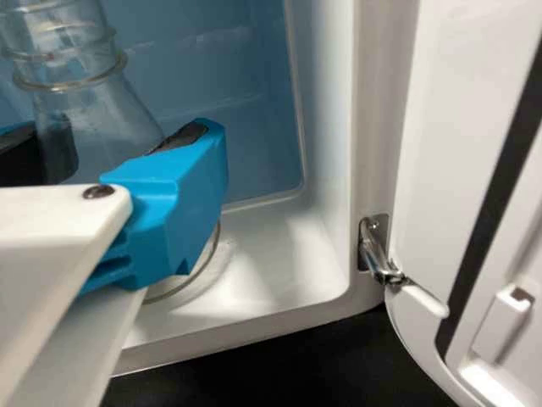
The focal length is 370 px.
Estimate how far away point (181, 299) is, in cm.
18.7
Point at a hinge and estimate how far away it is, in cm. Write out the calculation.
Position in the image: (373, 260)
Edge pixels: (366, 217), (385, 284)
Apparent span = √((385 − 366)² + (284 − 217)²) = 70 px
Real span ≈ 2.7 cm
Distance from the camera = focal length × real span / apparent span = 370 × 2.7 / 70 = 14.3 cm
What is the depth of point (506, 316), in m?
0.109
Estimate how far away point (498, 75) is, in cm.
8.3
